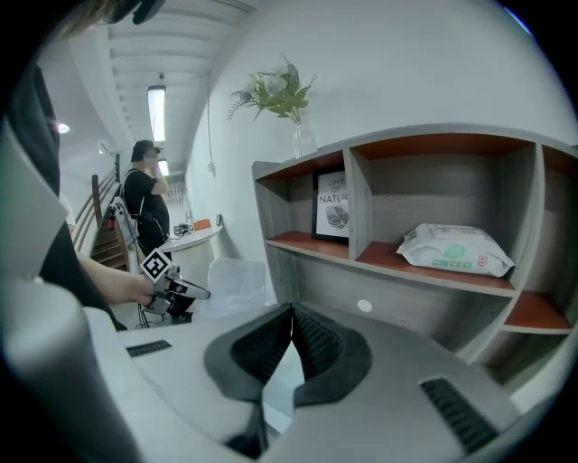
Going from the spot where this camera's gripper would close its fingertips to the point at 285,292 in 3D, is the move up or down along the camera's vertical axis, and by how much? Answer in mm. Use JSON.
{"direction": "down", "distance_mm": 211}

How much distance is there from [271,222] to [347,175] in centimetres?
32.5

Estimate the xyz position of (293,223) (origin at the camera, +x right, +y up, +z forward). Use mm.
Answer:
(13, 37, 535)

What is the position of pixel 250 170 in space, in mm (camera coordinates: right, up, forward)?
(-216, 339, 685)

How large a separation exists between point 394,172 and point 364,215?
0.127m

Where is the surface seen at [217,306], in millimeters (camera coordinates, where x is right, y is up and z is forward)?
(-208, -207, 334)

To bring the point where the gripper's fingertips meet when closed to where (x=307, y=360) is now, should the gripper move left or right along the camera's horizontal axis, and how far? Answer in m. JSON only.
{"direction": "right", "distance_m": 0.019}

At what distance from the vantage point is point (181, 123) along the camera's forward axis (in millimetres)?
1653

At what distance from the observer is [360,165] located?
23.5cm

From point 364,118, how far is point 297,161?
206mm

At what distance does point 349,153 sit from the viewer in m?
0.199

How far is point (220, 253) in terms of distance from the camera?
1.736 metres

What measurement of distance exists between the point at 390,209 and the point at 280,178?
35.5cm

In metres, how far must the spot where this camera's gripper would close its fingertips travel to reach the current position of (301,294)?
0.580

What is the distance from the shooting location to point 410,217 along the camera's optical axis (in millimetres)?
247

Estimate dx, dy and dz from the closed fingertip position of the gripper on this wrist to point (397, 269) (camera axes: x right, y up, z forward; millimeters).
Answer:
(186, -9, 85)

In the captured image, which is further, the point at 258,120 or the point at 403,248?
the point at 258,120

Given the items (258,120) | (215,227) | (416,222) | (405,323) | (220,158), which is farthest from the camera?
(215,227)

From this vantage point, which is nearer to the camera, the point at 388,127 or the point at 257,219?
the point at 388,127

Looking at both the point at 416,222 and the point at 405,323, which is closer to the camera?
the point at 416,222

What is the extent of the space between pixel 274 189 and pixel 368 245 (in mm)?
355

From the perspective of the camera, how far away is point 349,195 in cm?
22.7

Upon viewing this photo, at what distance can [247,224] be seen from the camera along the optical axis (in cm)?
86.9

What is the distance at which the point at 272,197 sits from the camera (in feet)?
1.564

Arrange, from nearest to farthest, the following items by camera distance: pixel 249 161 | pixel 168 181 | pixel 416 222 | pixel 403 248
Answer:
pixel 403 248, pixel 416 222, pixel 249 161, pixel 168 181

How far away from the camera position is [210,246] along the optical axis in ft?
3.100

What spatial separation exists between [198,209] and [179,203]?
9.222 ft
